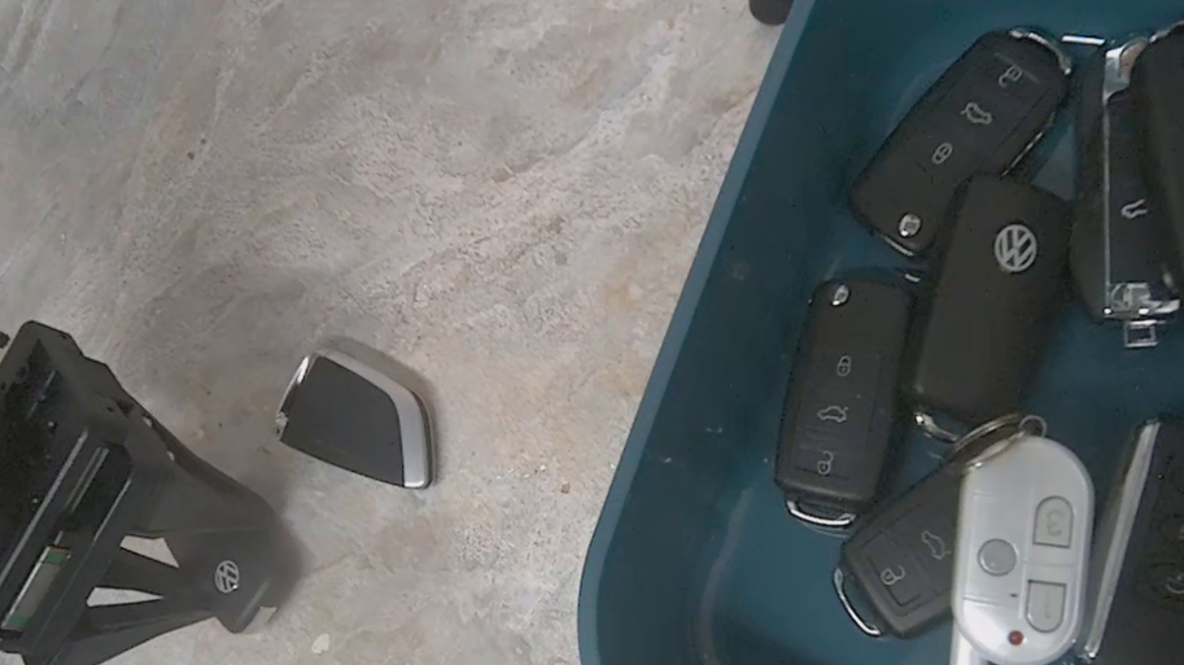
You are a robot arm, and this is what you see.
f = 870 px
[request] If the image were flipped left-to-right, on which side of the silver-edged fob would the fobs be, left or right?
[reply] Left
[request] If we want the silver-edged fob and the fobs less likely to touch, which way should the fobs be nudged sideways in the picture, left or right?
[reply] Right
